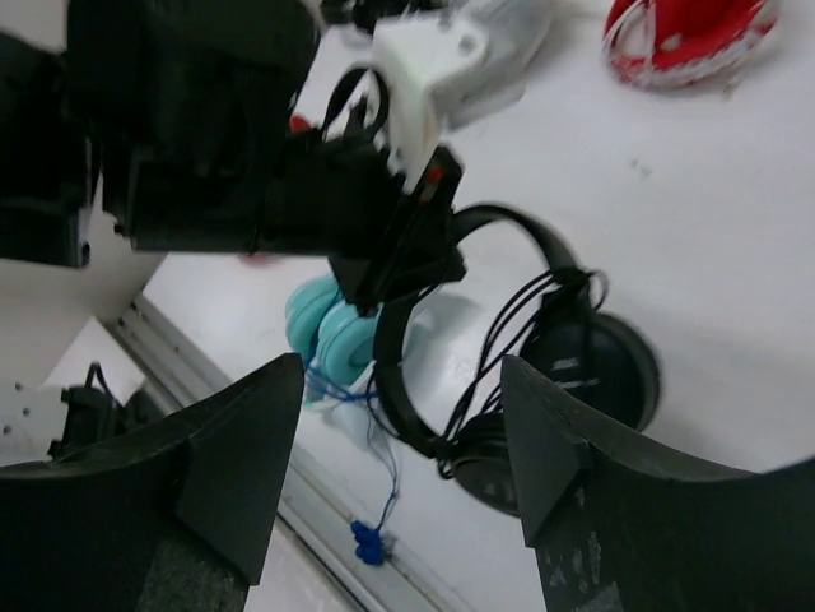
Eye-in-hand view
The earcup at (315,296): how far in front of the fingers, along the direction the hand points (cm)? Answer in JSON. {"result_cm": 21.5}
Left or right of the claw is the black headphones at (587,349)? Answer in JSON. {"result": "right"}
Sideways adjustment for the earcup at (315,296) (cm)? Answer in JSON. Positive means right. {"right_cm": -9.0}
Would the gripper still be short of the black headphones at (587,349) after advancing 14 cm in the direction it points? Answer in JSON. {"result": false}
